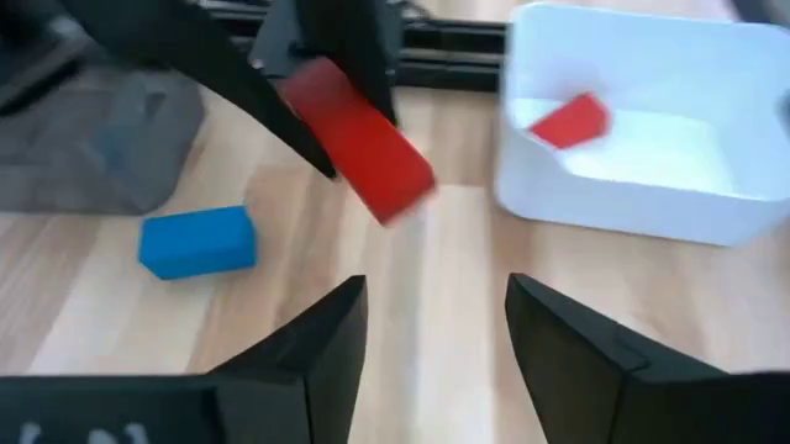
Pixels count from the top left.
Input: To the gripper's fingertips, which is closer: the blue block near x=198, y=241 or the held red block near x=358, y=139?
Output: The held red block.
Input: In the wrist camera image, does the white tray near x=642, y=136 need to be moved right or left to be at the grey tray near x=100, y=136?
Output: Left.
Input: To get to the grey tray near x=100, y=136, which way along the depth axis does the white tray near x=642, y=136 move, closer to the camera or farther from it?
Output: Closer.
Input: To get to the grey tray near x=100, y=136, does the blue block near x=198, y=241 need to travel up or down in the frame?
Output: Up.
Input: As the frame is displayed, does the white tray near x=642, y=136 sit down or up from the blue block near x=198, y=241?
Output: Up.
